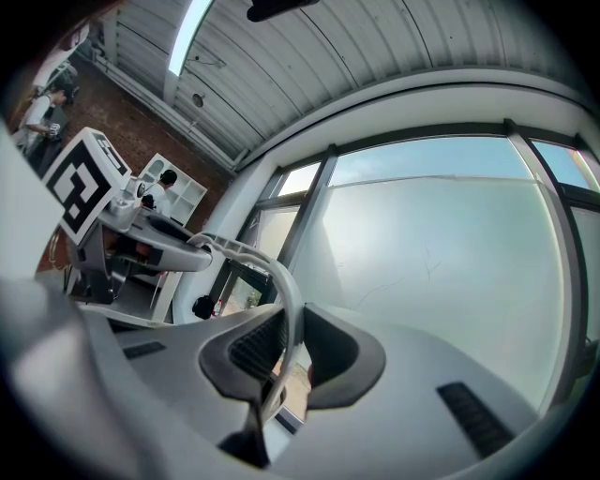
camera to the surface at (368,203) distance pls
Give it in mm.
851
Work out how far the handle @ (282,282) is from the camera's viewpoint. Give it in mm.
99
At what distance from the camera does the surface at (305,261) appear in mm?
955
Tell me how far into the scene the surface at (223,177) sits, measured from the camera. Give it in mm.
2354
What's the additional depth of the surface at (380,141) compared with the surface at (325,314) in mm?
928
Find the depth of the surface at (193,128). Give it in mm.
1520
